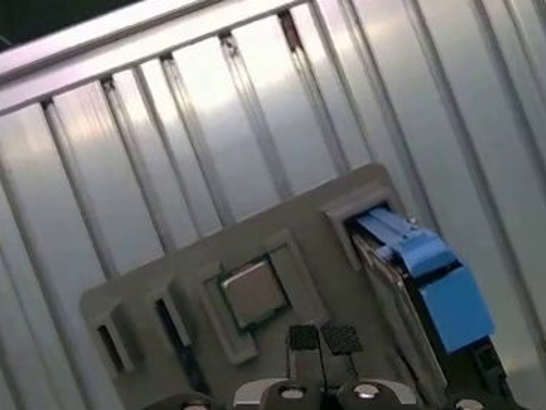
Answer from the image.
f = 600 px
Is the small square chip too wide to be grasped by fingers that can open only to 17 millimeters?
Yes
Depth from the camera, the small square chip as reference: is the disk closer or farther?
Closer
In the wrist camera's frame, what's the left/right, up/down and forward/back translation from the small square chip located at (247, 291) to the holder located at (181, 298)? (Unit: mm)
Left: 40 millimeters, then down: 6 millimeters, then forward: 5 millimeters
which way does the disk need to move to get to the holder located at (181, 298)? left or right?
Left
